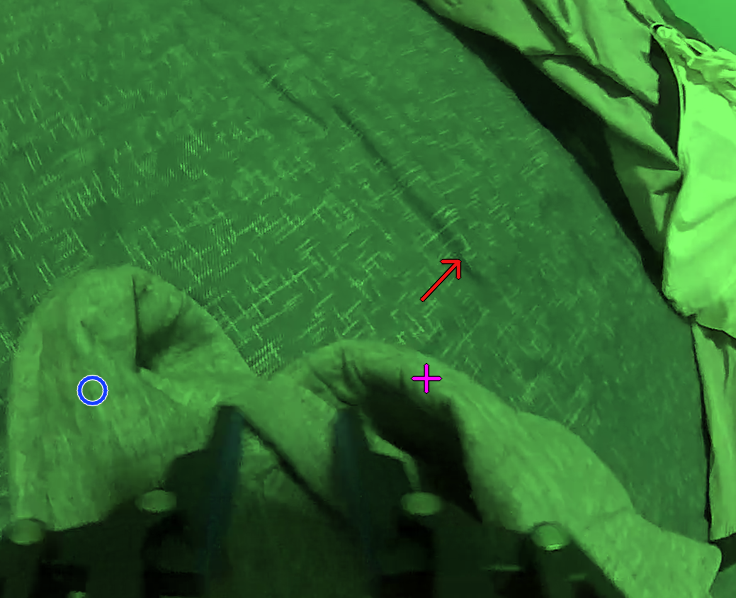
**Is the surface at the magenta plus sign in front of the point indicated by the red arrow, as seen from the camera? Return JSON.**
{"result": true}

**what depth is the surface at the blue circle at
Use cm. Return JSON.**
{"result_cm": 10.4}

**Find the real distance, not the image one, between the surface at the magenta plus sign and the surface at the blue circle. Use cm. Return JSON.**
{"result_cm": 9.7}

